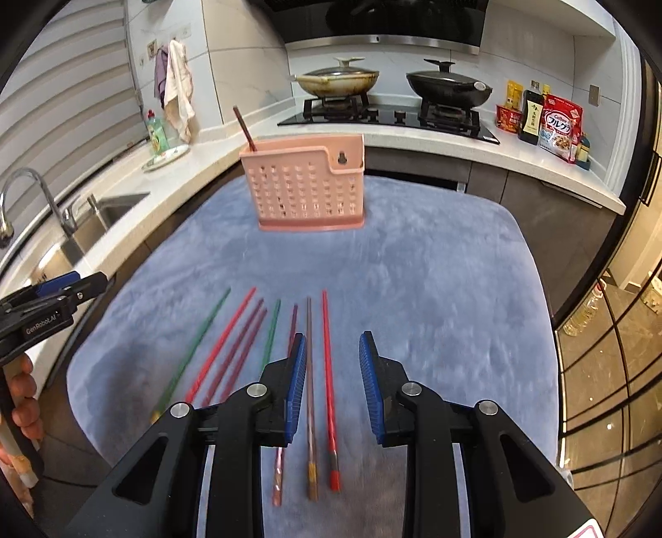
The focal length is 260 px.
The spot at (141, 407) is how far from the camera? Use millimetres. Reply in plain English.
The camera is separated from the spot at (141, 407) by 227 millimetres.

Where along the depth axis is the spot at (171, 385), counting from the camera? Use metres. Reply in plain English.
Seen from the camera, the spot at (171, 385) lies at a depth of 0.252 metres.

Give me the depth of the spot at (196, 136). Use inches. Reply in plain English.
Seen from the camera, the spot at (196, 136) lies at a depth of 30.8 inches.

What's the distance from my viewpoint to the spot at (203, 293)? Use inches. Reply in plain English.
The estimated depth of the spot at (203, 293) from the camera is 13.8 inches.

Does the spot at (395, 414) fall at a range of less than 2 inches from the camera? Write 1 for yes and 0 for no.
0

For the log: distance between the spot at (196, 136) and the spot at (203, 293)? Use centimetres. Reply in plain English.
The actual distance between the spot at (196, 136) and the spot at (203, 293) is close to 79.2 centimetres.

